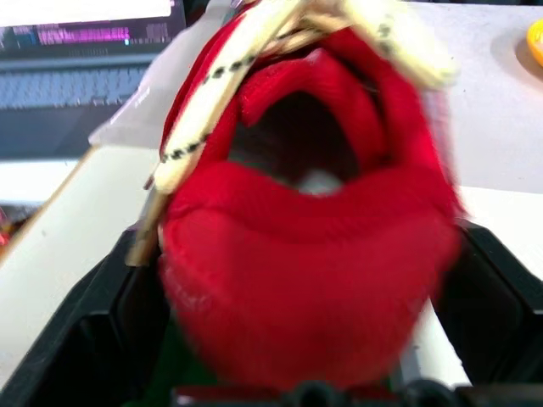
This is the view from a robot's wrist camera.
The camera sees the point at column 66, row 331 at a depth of 6 cm.
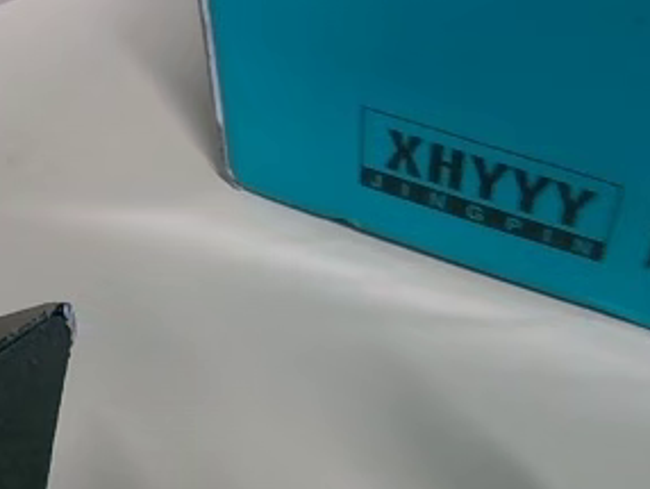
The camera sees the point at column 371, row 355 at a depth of 18 cm.
